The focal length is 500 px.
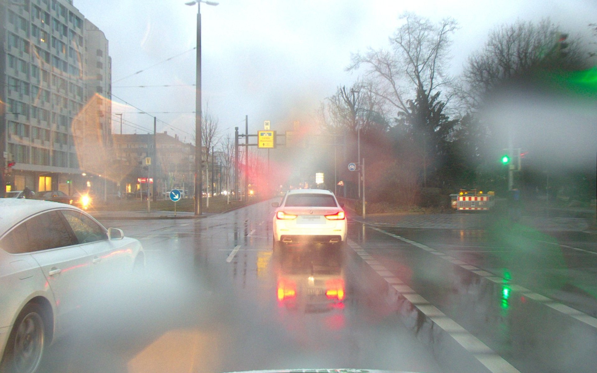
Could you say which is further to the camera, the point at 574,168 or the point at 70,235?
the point at 574,168

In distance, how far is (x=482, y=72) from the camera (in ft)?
168

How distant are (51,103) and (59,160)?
8.59m

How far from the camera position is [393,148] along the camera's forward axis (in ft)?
134

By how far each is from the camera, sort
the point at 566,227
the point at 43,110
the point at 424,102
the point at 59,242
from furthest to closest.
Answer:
the point at 43,110, the point at 424,102, the point at 566,227, the point at 59,242

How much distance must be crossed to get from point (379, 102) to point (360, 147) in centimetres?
661

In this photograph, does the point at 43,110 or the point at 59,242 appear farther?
the point at 43,110

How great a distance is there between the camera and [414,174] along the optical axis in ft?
138

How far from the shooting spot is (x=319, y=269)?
11.3 m

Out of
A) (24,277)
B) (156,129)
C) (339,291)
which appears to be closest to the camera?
(24,277)

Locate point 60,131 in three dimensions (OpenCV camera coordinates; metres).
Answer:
(-38.73, -7.83, 79.93)

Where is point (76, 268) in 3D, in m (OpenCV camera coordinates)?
(-2.06, 0.73, 4.55)

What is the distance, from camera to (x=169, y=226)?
85.1 feet

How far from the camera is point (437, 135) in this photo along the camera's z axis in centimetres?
4410

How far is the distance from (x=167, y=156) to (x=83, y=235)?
2158cm

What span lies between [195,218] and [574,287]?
21076 millimetres

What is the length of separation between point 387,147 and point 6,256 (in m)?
38.2

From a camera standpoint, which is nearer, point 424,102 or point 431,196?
point 431,196

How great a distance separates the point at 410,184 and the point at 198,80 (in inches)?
726

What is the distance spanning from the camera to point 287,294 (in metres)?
11.2

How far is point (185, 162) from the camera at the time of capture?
26327 mm

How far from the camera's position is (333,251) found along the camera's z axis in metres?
11.3

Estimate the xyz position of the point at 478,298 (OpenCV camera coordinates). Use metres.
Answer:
(11.93, 7.45, 34.19)
